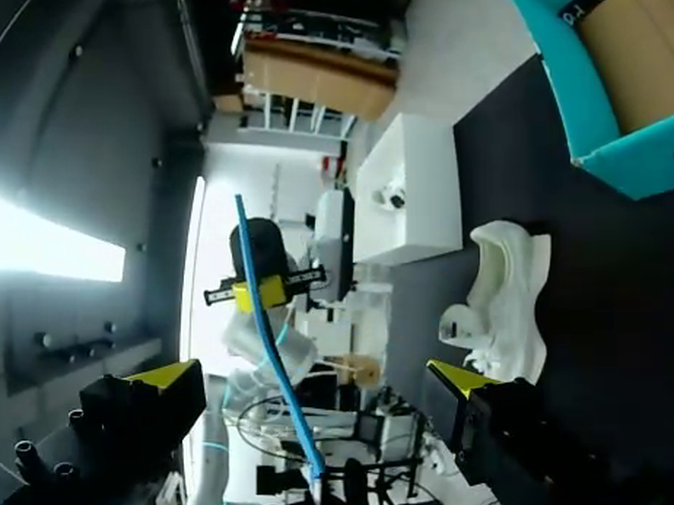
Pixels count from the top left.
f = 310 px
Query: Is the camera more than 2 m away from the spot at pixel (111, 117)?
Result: yes
